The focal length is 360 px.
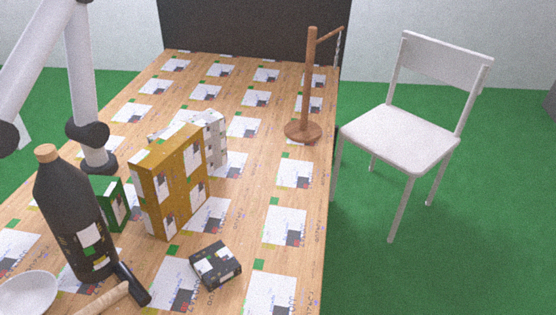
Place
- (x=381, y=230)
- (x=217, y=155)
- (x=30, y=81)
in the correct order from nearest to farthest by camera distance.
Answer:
(x=30, y=81), (x=217, y=155), (x=381, y=230)

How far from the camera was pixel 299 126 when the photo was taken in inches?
46.23

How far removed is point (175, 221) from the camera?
82.5 centimetres

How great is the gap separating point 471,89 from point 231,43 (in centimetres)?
107.2

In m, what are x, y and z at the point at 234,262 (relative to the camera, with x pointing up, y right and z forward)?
(-0.220, -0.091, 0.762)

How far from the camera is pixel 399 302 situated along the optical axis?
5.083 ft

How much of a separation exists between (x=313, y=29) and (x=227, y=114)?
0.441 m

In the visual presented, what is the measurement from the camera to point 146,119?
1.217m

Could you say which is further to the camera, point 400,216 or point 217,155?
point 400,216

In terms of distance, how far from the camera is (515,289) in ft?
5.323

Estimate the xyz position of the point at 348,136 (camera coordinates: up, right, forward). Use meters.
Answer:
(0.096, 0.328, 1.696)

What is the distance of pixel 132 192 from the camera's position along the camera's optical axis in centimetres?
94.9

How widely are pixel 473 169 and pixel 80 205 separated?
7.427 ft

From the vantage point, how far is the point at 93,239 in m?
0.681

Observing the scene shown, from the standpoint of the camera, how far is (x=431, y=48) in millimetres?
1643

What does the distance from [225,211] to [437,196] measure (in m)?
1.557

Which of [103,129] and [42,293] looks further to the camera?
[103,129]

